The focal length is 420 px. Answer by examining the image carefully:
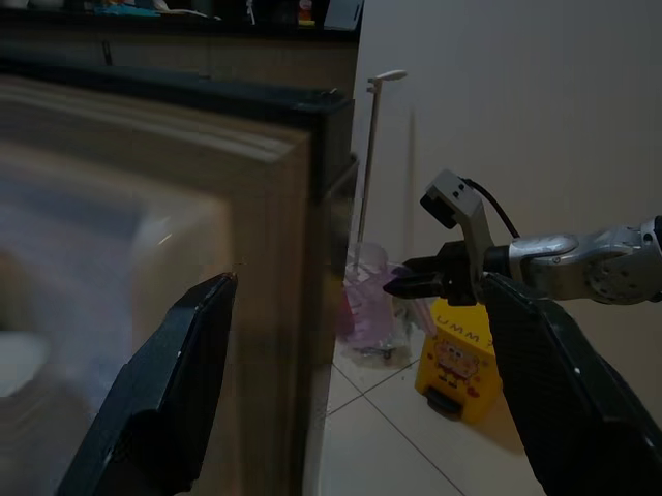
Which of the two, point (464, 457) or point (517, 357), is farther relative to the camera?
point (464, 457)

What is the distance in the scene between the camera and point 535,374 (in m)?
0.08

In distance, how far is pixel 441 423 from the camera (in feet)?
2.98

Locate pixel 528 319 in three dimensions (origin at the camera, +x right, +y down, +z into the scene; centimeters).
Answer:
(4.0, 1.5, 8.4)

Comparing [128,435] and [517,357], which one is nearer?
[128,435]

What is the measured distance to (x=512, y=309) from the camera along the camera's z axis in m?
0.09

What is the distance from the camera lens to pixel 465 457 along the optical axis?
0.86 meters

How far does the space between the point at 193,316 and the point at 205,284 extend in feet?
0.05

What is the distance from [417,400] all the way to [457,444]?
0.12 m

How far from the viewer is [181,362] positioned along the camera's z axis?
0.241 feet

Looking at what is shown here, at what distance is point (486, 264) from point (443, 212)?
0.06 meters

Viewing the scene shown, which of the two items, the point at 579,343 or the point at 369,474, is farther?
the point at 369,474

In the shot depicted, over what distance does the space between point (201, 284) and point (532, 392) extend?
0.07 meters

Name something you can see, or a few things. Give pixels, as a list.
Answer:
- purple jug [367,304]

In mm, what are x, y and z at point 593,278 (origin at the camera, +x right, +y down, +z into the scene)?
(200, 24, 312)

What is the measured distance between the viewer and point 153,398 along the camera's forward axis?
2.61 inches

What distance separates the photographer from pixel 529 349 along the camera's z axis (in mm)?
83

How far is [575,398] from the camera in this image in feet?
0.23
